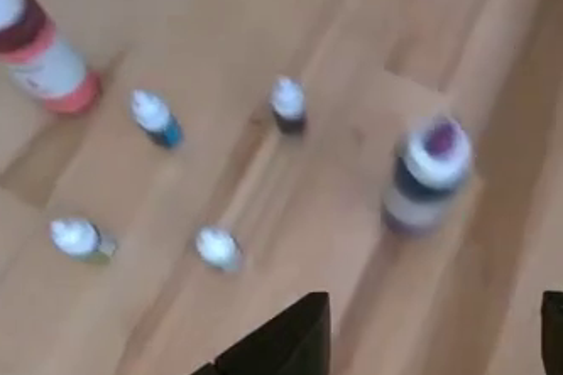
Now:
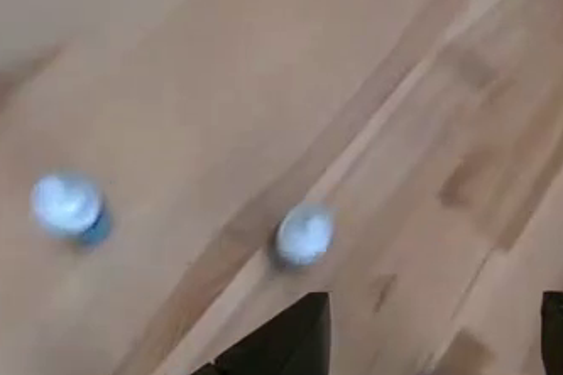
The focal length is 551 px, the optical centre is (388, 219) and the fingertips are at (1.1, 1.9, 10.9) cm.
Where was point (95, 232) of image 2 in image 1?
[173, 136]
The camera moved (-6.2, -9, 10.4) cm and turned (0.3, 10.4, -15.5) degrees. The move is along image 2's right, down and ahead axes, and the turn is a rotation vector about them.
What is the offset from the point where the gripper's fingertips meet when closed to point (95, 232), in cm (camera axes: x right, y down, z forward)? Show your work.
Match in image 1: (173, 136)
Lens distortion: small
With the camera's turn undone = (173, 136) rotated by (-0.3, -10.4, 15.5) degrees = (83, 58)
Disparity in y = 58 - 232 = -174 px
Pixels from centre = 58 - 219 = -161 px
Depth = (focal length * move down - pixels from centre * move ahead) / disparity = (551 * (-9) - (-161) * 10.4) / (-174) = (-4959 - (-1674.4)) / (-174) = -3284.6 / (-174) = 18.9 cm
Right of the camera ≈ -10.2 cm
Down from the camera ≈ 0.5 cm
Offset = (right, down, depth) - fingertips = (-10.2, 0.5, 18.9) - (1.1, 1.9, 10.9) = (-11.3, -1.4, 8.0) cm
Between the fingers? no
